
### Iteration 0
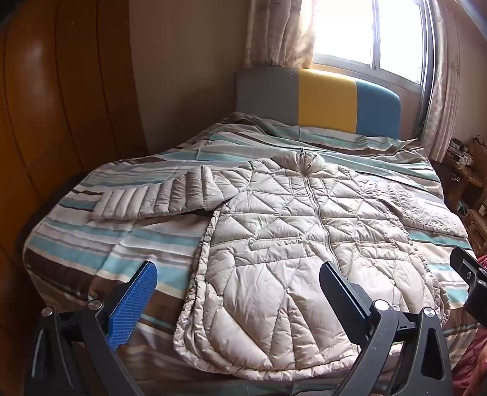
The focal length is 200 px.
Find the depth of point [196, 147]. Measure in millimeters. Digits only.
812

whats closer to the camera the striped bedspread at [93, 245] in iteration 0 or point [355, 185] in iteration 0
striped bedspread at [93, 245] in iteration 0


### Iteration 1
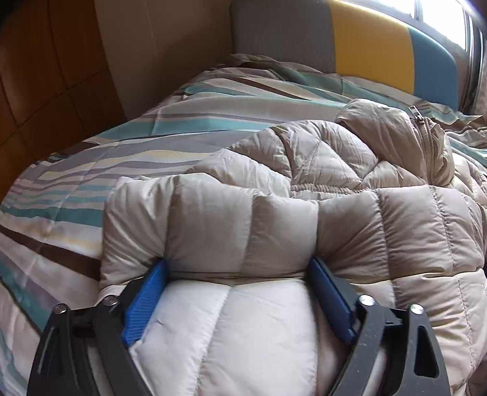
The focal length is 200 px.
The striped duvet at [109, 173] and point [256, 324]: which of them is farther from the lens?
striped duvet at [109, 173]

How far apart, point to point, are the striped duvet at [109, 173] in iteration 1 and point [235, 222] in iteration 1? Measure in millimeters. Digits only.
204


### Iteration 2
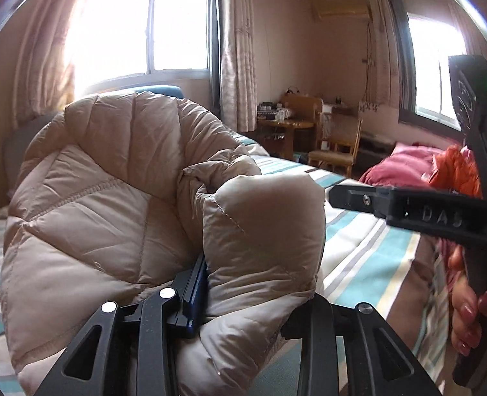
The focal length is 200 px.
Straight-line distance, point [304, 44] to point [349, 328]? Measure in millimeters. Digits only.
2715

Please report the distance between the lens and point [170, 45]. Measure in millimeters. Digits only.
1082

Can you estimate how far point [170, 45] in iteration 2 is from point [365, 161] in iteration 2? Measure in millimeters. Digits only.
2181


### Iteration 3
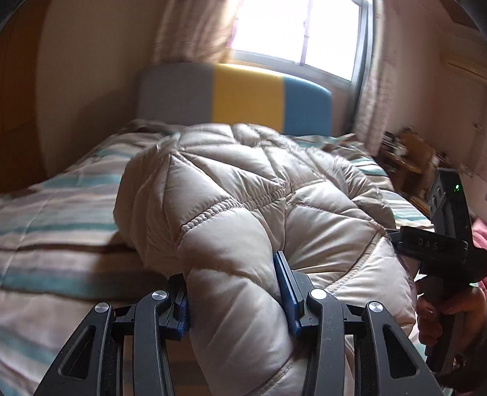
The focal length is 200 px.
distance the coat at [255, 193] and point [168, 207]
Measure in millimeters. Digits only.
60

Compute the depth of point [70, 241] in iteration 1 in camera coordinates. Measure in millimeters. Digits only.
141

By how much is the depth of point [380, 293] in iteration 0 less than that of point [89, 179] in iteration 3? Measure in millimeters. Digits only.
155

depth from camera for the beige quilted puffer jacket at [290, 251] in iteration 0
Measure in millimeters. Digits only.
330

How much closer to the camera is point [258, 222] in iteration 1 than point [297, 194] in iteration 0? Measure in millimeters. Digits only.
402

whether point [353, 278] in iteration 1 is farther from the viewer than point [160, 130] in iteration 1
No.

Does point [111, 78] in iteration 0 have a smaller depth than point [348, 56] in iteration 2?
Yes.

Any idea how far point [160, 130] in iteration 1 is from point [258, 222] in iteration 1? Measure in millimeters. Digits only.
300

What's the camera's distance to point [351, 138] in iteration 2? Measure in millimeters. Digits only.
1489

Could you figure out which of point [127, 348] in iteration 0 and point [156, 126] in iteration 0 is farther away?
point [156, 126] in iteration 0

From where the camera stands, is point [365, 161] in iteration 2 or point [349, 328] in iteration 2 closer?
point [349, 328] in iteration 2

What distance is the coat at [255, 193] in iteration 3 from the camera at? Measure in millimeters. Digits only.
139

